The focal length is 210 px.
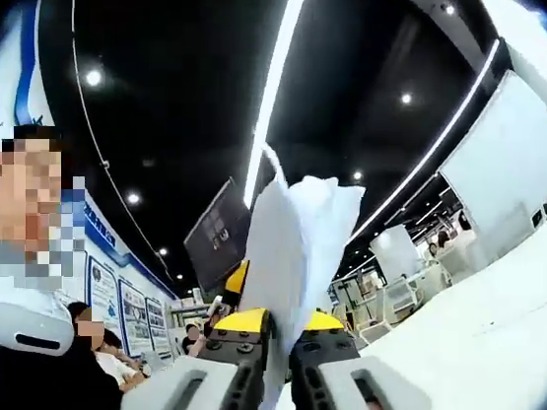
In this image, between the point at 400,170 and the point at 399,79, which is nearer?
the point at 399,79

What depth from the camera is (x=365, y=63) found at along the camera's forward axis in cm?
192.3

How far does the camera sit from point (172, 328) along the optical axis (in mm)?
3792

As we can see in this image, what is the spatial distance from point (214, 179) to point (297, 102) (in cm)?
155.7

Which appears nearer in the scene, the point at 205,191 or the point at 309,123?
the point at 309,123

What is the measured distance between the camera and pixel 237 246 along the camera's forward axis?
89.2 cm

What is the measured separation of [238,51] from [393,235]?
21.142 ft

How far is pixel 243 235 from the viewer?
864mm

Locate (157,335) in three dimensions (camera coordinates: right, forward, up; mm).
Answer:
(-2127, 2761, -2320)

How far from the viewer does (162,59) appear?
1.504m

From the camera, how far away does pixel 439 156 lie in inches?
142.16

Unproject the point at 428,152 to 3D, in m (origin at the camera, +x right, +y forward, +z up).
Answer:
(2.965, 3.095, 1.065)

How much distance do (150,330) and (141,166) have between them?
264.0 centimetres

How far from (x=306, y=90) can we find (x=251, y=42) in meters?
0.851

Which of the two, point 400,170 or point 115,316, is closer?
point 115,316

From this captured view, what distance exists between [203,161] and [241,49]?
151.4cm

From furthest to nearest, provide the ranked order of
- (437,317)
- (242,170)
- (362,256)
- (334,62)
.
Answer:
1. (362,256)
2. (242,170)
3. (334,62)
4. (437,317)

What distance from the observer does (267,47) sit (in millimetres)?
1741

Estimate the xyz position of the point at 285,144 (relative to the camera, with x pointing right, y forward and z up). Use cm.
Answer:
(15.7, 272.9, 82.3)

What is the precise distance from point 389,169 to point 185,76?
376.7cm

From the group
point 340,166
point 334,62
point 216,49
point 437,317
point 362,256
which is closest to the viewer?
point 437,317

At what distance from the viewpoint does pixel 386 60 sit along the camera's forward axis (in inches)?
73.85

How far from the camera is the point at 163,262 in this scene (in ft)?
13.106
